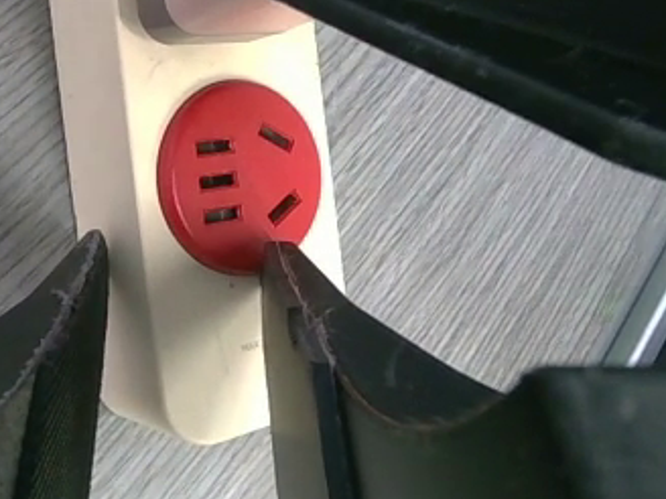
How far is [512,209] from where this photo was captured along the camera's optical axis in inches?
9.90

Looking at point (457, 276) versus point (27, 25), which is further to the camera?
point (457, 276)

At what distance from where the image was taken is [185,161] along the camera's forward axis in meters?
0.138

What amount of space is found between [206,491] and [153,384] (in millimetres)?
49

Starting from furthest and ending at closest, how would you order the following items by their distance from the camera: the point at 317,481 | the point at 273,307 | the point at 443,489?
the point at 273,307 → the point at 317,481 → the point at 443,489

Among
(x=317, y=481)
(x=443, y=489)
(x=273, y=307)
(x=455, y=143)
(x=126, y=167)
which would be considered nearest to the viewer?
(x=443, y=489)

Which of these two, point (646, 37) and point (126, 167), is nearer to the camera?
point (646, 37)

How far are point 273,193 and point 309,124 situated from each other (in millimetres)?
19

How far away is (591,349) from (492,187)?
7.1 cm

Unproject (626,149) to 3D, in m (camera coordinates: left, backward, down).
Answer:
(-0.023, -0.067, -0.008)

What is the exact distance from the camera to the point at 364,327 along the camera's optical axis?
0.103 meters

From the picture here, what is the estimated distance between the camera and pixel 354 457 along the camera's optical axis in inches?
2.45

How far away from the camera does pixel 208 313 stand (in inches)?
5.77

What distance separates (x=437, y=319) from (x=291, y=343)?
0.453 ft

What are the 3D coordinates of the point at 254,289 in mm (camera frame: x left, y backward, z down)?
(15, -153, 7)

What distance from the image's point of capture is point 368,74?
21.1 centimetres

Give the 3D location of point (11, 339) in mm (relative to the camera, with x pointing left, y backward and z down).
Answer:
(38, -92, 11)

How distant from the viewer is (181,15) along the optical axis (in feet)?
0.406

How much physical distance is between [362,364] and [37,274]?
3.46 inches

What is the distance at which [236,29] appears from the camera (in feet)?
0.409

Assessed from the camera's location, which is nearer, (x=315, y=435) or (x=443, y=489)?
(x=443, y=489)

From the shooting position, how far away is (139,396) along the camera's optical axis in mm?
147

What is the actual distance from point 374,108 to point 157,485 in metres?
0.108
